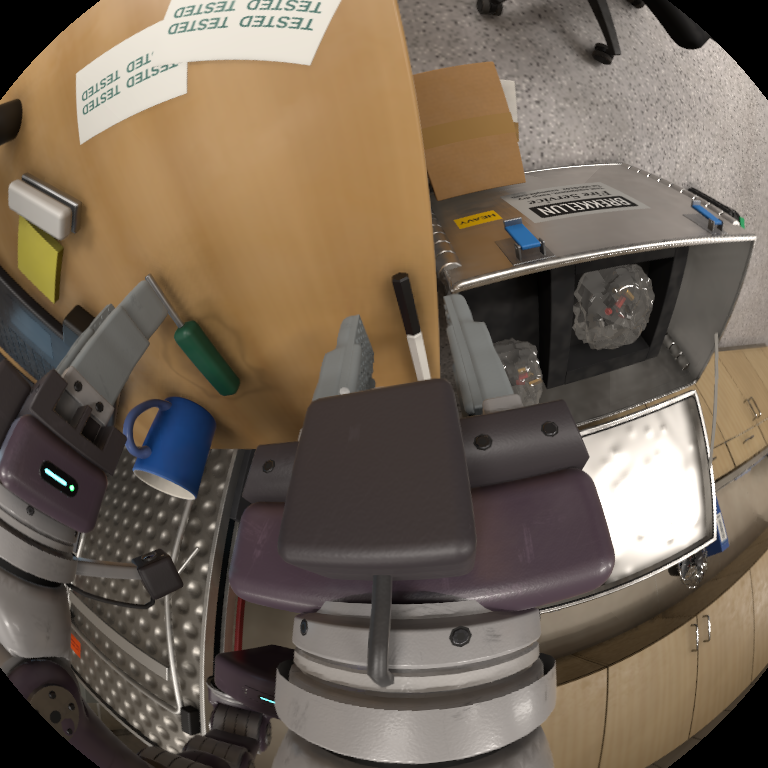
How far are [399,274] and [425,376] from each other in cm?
8.8

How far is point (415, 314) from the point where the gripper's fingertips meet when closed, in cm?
3.1

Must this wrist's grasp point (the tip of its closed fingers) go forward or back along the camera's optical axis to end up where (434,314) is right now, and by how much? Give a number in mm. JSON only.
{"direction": "forward", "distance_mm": 38}

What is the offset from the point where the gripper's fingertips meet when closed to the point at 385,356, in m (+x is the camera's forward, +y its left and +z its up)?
(0.070, 0.011, -0.010)

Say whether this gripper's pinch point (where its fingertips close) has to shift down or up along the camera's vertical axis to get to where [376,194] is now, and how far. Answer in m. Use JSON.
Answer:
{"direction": "up", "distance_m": 0.069}

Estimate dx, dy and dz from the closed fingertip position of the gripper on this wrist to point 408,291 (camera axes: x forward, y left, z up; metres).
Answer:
(0.013, -0.003, 0.024)

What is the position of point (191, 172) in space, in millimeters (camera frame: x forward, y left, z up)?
(107, 111, 121)

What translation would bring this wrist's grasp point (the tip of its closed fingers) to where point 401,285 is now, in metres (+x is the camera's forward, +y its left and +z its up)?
(0.008, 0.002, 0.026)

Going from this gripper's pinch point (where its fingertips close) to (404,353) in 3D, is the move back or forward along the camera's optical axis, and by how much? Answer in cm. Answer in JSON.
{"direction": "forward", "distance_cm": 6.7}

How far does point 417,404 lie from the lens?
0.171 ft

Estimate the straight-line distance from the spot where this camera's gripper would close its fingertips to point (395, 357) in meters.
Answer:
0.071

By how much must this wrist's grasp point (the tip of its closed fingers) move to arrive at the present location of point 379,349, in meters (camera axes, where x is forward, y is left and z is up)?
(0.064, 0.016, -0.005)

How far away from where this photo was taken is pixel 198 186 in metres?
0.115

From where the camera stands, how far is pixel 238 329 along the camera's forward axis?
0.654 ft

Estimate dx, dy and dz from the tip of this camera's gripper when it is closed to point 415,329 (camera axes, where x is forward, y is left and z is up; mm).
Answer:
(35, -9, 5)

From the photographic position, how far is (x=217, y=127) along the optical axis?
9.0 cm

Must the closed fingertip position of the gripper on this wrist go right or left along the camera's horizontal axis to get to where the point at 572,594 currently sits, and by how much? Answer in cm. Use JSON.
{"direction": "right", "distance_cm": 2.5}

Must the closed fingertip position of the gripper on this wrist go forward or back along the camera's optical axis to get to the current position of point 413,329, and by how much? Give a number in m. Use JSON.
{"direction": "forward", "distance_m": 0.034}
